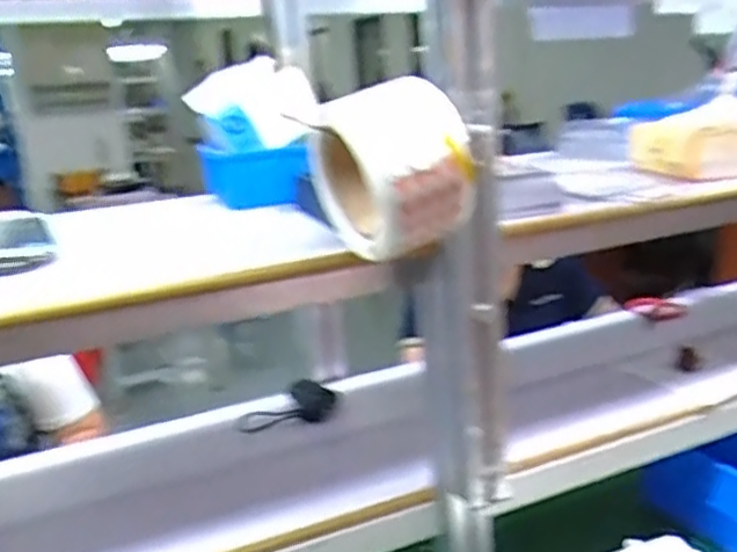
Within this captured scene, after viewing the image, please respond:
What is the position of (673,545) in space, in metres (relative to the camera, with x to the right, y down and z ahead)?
(0.294, 0.260, 0.722)

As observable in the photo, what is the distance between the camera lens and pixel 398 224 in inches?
20.13

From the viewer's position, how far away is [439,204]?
0.518m

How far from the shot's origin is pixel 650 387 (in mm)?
982

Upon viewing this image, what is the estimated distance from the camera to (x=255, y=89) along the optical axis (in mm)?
865

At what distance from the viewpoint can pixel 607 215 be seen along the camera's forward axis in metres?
0.741

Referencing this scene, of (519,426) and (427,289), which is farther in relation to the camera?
(519,426)

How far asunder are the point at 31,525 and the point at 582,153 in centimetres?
82.7

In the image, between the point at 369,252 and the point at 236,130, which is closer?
the point at 369,252

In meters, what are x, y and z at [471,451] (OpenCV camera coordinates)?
(0.093, 0.159, 0.679)

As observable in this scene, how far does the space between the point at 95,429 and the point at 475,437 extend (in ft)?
2.810

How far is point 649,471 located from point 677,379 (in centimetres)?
12.7

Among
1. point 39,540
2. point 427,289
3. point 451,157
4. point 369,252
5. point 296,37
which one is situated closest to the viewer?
point 451,157

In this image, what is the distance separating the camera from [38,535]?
2.610 ft

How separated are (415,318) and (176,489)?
1.224ft

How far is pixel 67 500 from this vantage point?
0.809 m

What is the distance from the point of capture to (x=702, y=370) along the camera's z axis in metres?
0.973

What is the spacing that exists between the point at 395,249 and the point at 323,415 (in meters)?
0.446

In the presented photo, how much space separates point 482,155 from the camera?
0.600 metres

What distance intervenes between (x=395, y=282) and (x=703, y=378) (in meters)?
0.499

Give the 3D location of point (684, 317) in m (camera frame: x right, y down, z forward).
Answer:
(0.494, 0.064, 1.171)

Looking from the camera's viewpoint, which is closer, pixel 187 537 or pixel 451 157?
pixel 451 157

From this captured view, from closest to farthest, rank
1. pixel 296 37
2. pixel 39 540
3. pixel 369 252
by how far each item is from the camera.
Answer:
pixel 369 252 → pixel 39 540 → pixel 296 37
